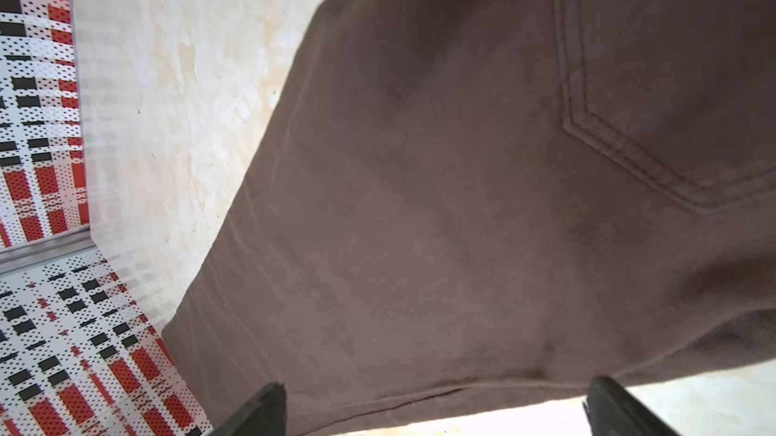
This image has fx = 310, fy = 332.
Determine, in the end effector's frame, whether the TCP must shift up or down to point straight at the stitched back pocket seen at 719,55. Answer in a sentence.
In the gripper's own frame, pointing straight at the stitched back pocket seen at 719,55 requires the gripper to move up.
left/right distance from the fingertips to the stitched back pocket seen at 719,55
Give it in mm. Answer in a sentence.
The lateral offset of the stitched back pocket seen at 719,55 from the gripper fingertips is 103 mm right.
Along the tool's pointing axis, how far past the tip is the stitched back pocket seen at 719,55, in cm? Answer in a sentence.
To be level with the stitched back pocket seen at 719,55, the gripper must still advance 6.7 cm.
